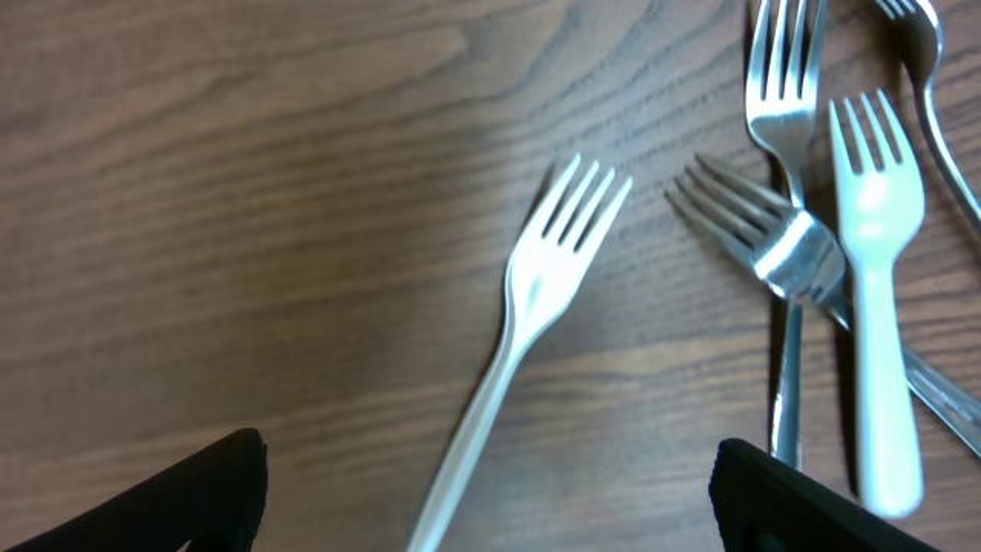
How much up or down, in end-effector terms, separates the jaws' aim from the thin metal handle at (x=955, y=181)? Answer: Up 1.0 inches.
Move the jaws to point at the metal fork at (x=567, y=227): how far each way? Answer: Right 1.1 inches, up 0.4 inches.
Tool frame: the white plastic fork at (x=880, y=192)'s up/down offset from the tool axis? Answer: Up 1.1 inches.
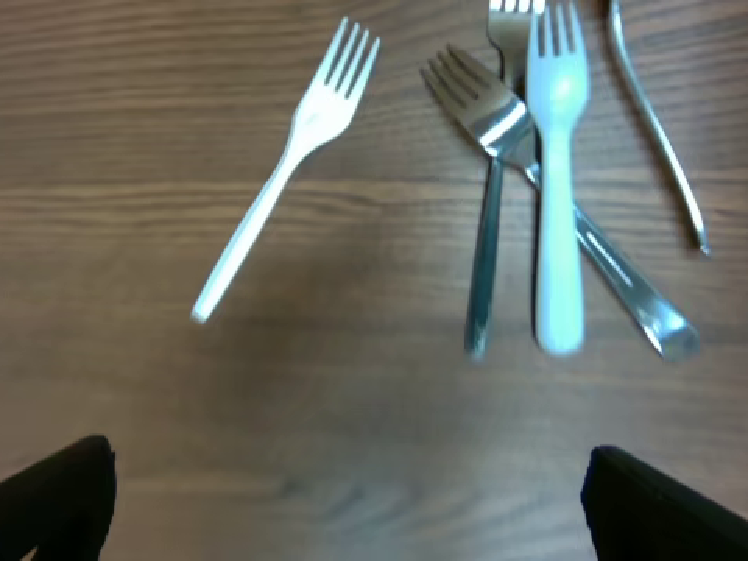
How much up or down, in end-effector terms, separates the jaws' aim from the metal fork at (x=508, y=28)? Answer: Up 2.9 inches.
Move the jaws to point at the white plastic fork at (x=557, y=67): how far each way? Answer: Right 3.5 inches, up 2.3 inches.
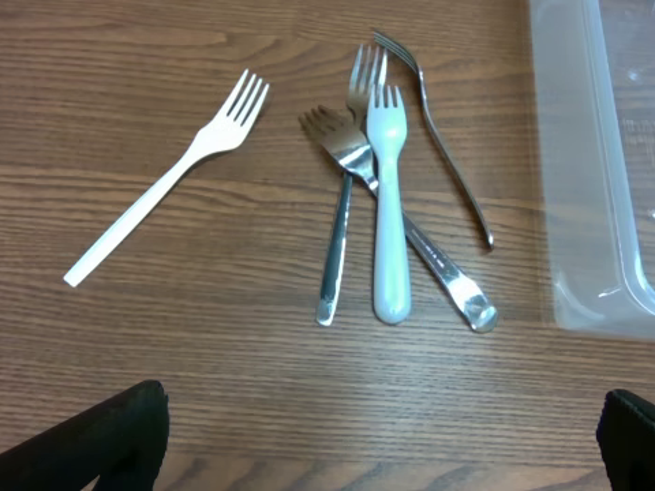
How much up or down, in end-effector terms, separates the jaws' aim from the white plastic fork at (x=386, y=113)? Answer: Up 0.9 inches.
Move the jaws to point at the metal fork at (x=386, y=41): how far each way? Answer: Right 0.0 inches, up 2.5 inches.
